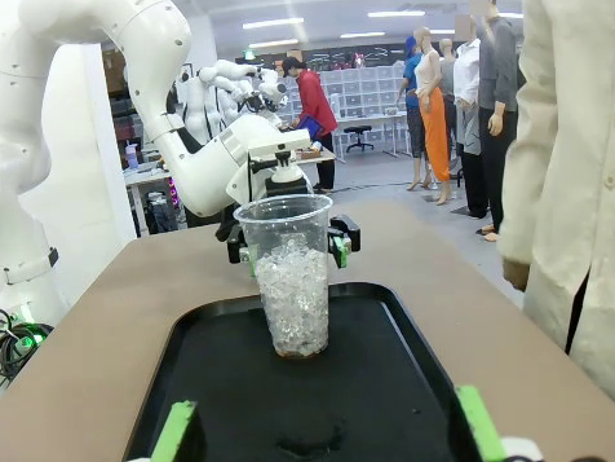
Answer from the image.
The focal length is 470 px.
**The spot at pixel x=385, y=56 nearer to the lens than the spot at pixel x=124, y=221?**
no

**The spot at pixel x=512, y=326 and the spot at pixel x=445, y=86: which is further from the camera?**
the spot at pixel x=445, y=86

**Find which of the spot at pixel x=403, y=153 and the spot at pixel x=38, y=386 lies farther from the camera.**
the spot at pixel x=403, y=153

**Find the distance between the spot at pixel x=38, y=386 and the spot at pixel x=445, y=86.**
4.28 m

